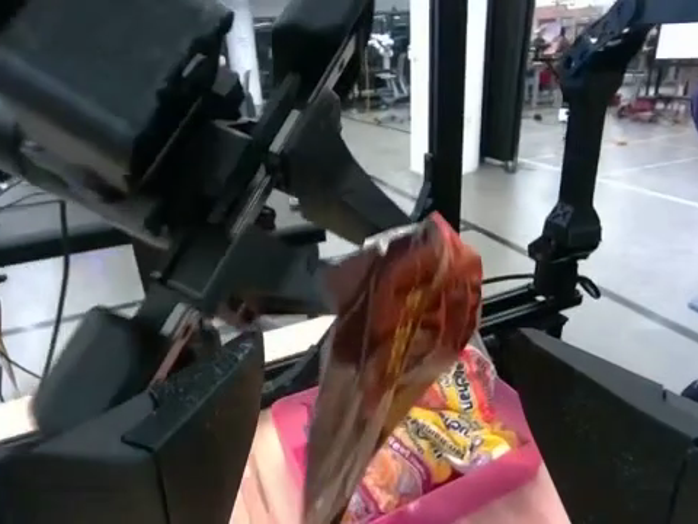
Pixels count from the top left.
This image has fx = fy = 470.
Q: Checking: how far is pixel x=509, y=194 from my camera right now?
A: 412.4 cm.
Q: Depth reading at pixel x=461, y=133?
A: 57.1 cm.
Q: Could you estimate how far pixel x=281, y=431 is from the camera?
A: 52.1 cm.
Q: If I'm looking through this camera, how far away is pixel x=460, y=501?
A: 44.0 cm.
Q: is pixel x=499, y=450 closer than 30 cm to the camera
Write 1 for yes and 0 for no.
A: 0
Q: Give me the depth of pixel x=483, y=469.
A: 43.5 cm.
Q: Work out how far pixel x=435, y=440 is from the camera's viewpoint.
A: 46.5 cm.
